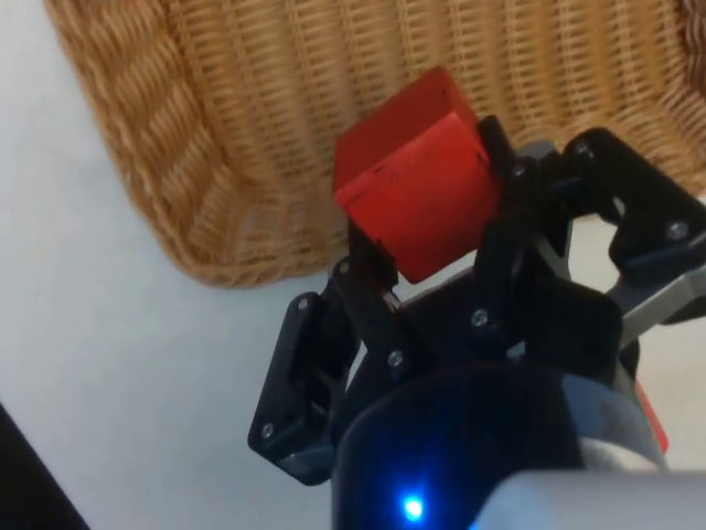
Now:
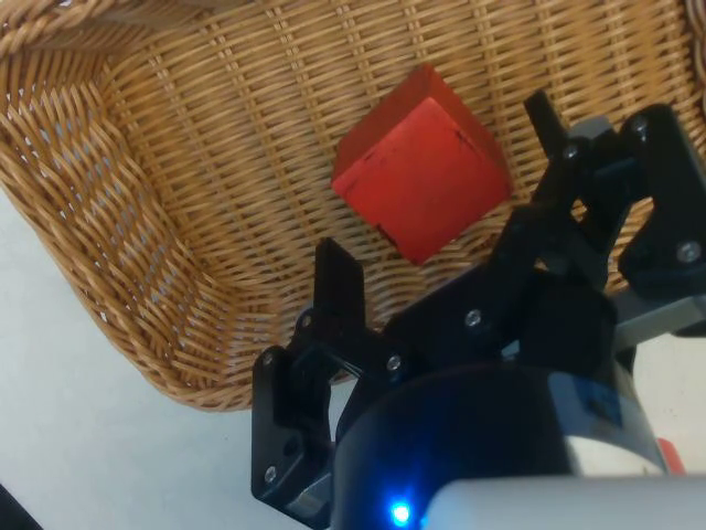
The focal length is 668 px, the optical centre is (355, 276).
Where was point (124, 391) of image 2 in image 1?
[123, 283]
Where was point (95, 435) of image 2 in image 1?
[88, 328]
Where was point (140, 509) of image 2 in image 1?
[122, 411]
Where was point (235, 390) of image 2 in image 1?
[245, 267]
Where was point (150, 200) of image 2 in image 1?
[181, 80]
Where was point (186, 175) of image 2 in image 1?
[218, 59]
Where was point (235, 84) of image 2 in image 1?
out of view
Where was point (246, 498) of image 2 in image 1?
[228, 405]
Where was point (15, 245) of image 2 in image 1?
[38, 121]
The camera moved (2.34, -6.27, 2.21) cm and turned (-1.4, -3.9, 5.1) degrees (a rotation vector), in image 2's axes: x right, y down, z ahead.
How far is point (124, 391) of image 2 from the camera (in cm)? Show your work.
In image 1: (123, 283)
Lens distortion: small
With the camera's turn undone = (123, 283) rotated by (1.4, 3.9, -5.1) degrees = (174, 285)
Disparity in y = 285 − 391 = -106 px
Pixels from centre = 285 − 276 = 9 px
Depth = (focal length × move down − pixels from centre × move ahead) / disparity = (668 × (-6.27) − 9 × 2.21) / (-106) = (-4188.36 − 19.89) / (-106) = -4208.25 / (-106) = 39.7 cm
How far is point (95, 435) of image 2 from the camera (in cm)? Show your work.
In image 1: (88, 328)
Lens distortion: small
With the camera's turn undone = (88, 328) rotated by (1.4, 3.9, -5.1) degrees = (145, 331)
Disparity in y = 331 − 435 = -104 px
Pixels from centre = 331 − 276 = 55 px
Depth = (focal length × move down − pixels from centre × move ahead) / disparity = (668 × (-6.27) − 55 × 2.21) / (-104) = (-4188.36 − 121.55) / (-104) = -4309.91 / (-104) = 41.4 cm
